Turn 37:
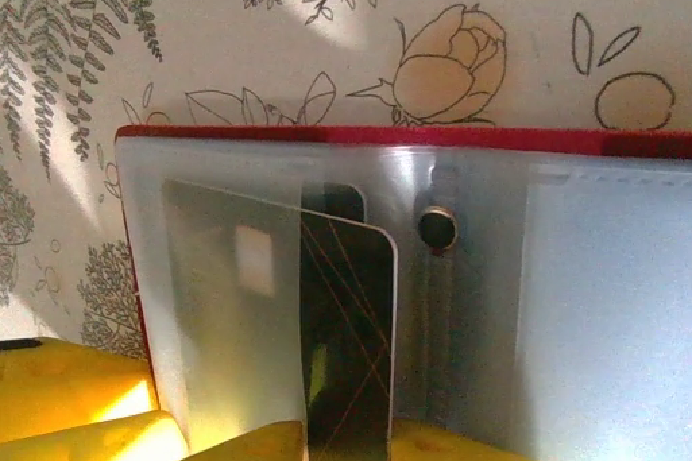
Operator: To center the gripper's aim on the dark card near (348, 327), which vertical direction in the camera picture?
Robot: up
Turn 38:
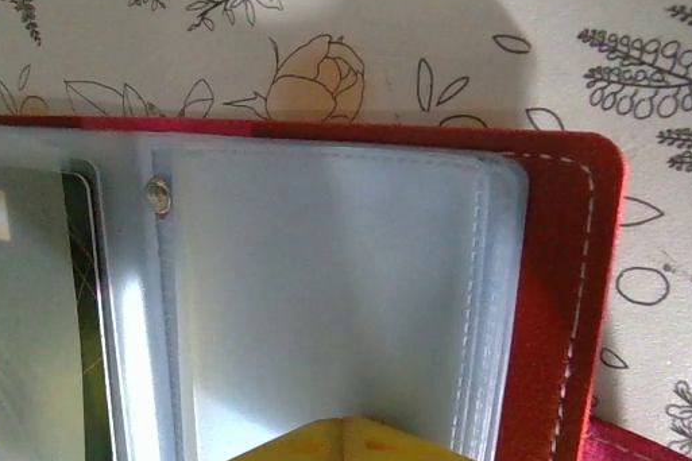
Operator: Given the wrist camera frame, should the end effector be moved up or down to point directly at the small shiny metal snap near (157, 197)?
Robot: up
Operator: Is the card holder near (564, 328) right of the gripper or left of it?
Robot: right
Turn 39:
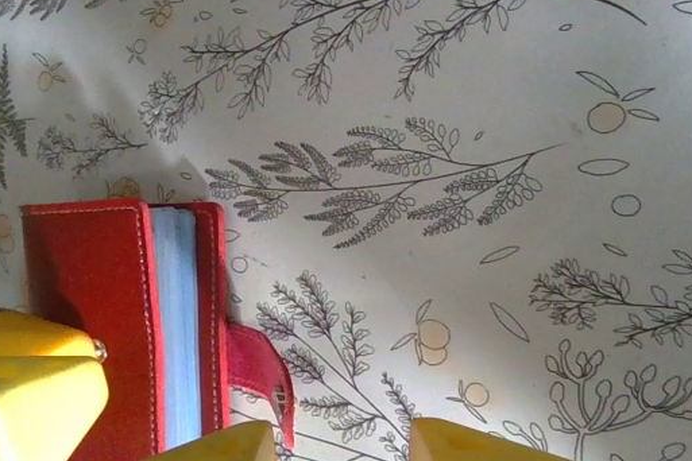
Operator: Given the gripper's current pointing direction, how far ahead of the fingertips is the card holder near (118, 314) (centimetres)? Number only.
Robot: 8
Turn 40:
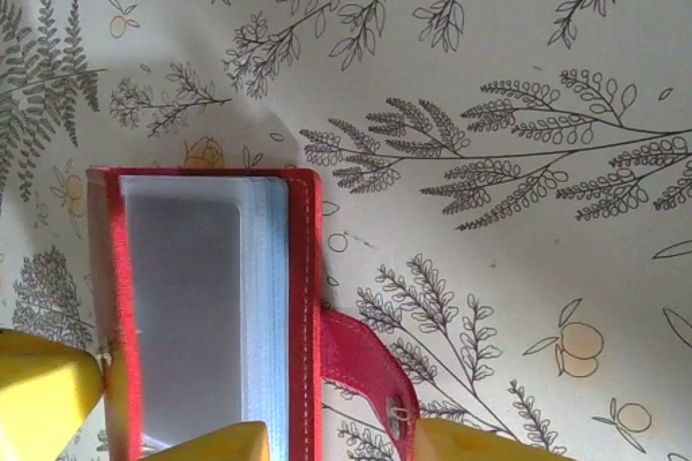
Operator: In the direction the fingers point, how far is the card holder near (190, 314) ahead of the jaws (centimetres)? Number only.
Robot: 6
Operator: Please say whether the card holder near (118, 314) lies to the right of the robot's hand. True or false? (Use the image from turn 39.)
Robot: false
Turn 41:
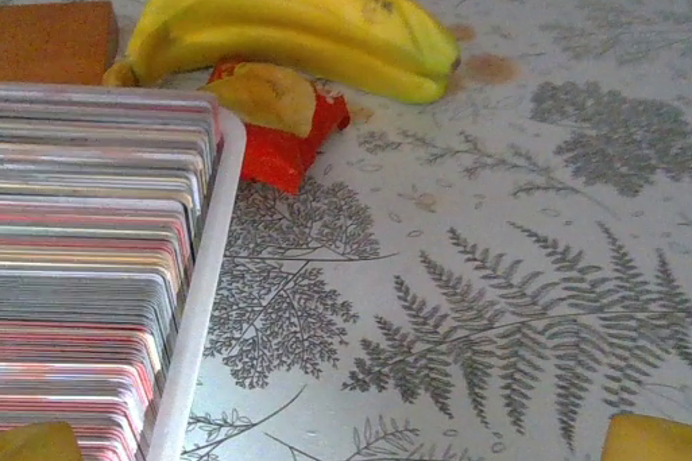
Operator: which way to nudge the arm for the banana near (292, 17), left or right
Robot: left
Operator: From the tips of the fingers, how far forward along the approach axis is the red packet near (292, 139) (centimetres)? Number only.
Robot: 16
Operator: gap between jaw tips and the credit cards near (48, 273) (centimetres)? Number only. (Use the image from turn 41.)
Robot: 10
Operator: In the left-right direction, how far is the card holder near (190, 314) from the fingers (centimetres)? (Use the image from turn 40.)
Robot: 4 to the left
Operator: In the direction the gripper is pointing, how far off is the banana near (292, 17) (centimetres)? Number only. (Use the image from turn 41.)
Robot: 21
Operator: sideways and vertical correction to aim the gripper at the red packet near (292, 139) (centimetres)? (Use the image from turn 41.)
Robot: 2 to the left; 2 up
